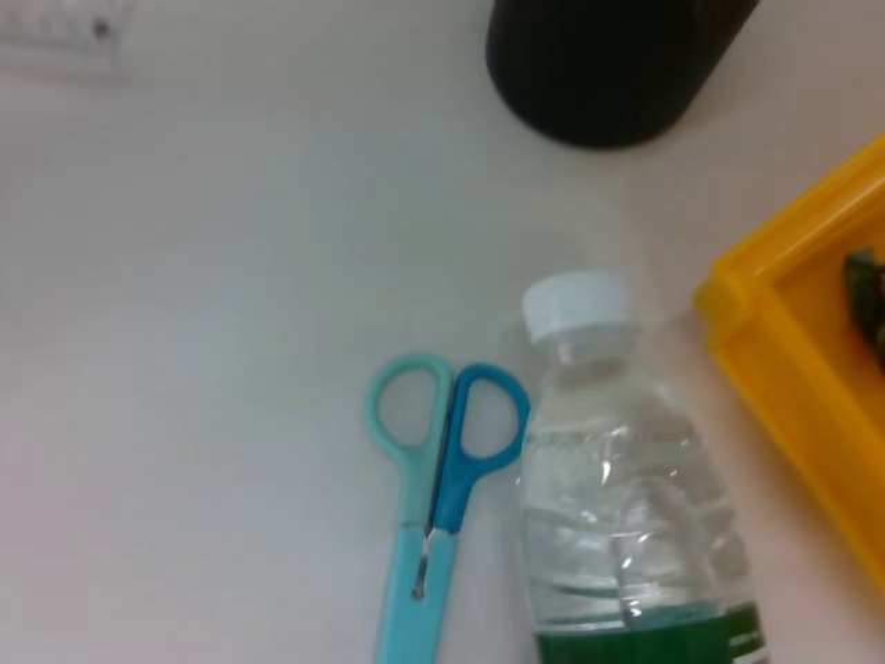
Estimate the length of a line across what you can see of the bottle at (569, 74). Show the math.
Actual span ≈ 7.4 cm
Opposite edges: (490, 74), (708, 74)
Apparent span = 708 − 490 = 218 px
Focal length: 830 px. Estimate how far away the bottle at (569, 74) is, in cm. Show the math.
Distance = focal length × actual span ÷ apparent span = 830 × 7.4 ÷ 218 = 28.2 cm
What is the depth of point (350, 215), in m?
0.283
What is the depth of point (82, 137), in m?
0.284
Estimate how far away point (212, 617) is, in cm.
24.4
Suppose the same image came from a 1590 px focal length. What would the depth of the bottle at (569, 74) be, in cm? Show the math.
Distance = focal length × actual span ÷ apparent span = 1590 × 7.4 ÷ 218 = 54.0 cm
